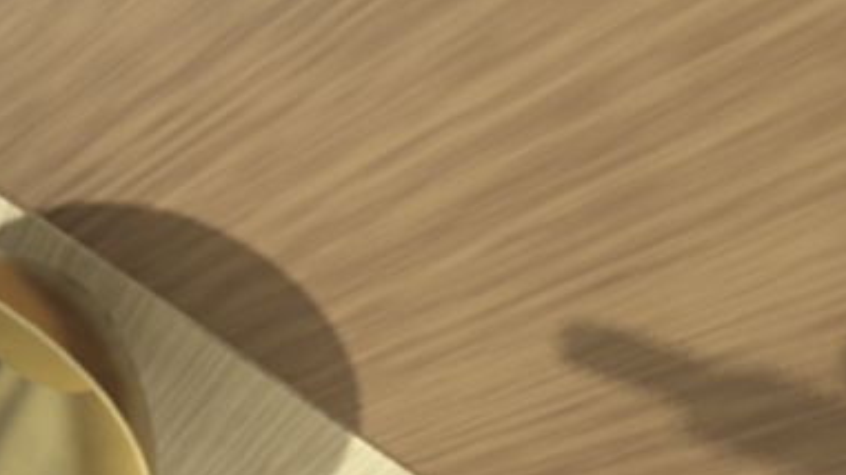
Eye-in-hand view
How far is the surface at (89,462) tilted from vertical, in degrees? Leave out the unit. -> 39
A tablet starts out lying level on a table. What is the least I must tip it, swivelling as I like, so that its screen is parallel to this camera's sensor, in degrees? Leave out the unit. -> 32
